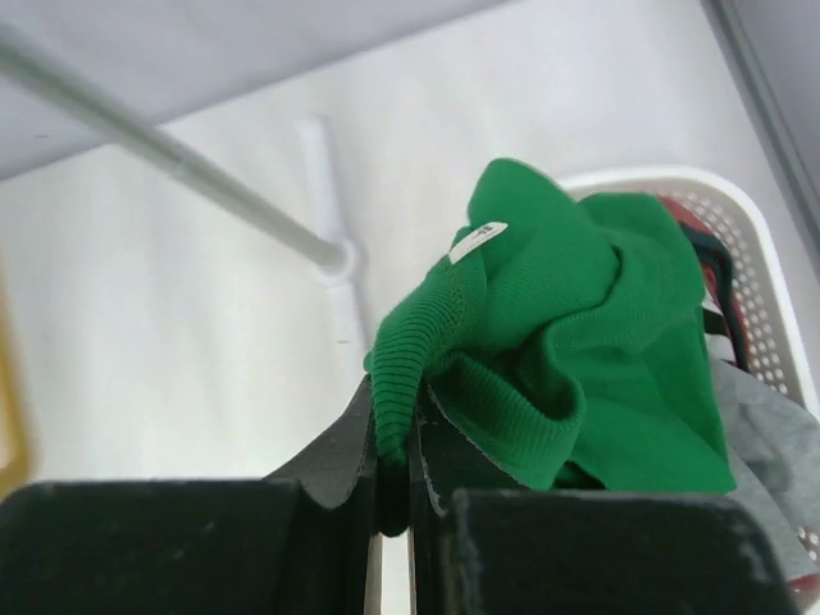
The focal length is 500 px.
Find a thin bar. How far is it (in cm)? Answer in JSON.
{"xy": [23, 64], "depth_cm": 22.7}
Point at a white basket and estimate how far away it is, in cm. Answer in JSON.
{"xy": [778, 361], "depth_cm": 37.9}
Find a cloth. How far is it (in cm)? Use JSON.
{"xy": [556, 346], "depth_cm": 17.4}
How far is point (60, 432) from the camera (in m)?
0.604
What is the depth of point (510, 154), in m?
0.542
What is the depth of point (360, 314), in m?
0.528
